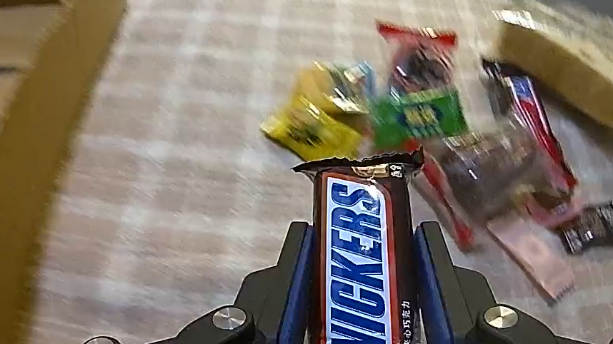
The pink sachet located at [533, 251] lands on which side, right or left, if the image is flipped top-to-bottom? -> Right
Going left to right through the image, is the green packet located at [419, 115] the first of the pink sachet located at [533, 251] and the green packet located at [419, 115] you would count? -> Yes
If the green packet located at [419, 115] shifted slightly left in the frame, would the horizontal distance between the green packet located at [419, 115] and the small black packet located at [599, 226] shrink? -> No
